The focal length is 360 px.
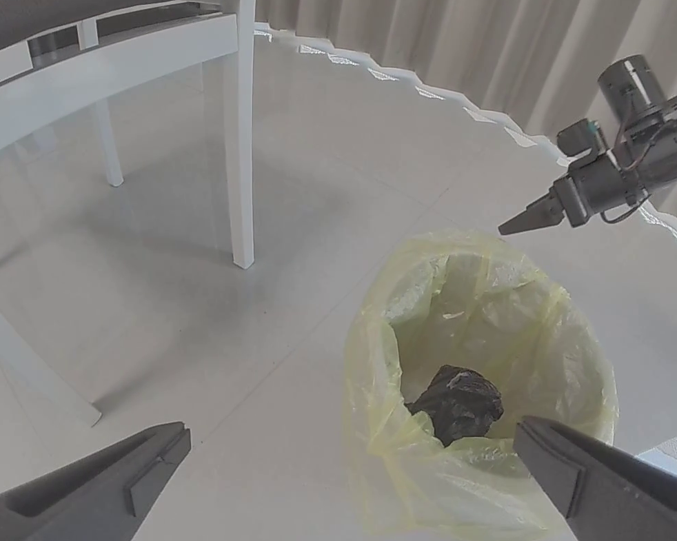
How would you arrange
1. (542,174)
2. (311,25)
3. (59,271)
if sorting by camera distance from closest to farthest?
1. (59,271)
2. (542,174)
3. (311,25)

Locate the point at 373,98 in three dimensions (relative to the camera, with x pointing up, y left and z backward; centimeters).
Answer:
(61.3, -12.4, -118.9)

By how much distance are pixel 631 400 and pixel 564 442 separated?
705 millimetres

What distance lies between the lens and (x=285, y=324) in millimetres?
553

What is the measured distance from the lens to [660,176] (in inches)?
9.69

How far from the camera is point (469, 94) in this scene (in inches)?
49.82

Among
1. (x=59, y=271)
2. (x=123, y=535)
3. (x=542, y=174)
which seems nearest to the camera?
(x=123, y=535)

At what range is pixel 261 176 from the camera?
31.08 inches

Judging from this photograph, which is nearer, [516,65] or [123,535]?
[123,535]

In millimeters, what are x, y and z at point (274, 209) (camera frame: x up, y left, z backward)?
(125, 131, -721)

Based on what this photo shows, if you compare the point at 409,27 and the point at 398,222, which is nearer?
the point at 398,222

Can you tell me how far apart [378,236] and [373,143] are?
14.89 inches

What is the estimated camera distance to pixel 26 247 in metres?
0.554

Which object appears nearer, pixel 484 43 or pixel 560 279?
pixel 560 279

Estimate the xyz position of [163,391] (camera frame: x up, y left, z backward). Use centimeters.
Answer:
(-16.9, 23.9, -45.1)

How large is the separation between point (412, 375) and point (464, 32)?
1.262 meters

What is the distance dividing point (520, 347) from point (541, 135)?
45.23 inches

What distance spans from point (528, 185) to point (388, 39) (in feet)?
2.741

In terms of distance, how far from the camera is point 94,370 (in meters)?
0.448

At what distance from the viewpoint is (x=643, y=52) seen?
79.1 centimetres

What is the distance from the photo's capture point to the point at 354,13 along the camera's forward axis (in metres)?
1.309

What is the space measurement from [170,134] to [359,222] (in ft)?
1.865

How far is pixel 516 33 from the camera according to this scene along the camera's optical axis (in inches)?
39.28
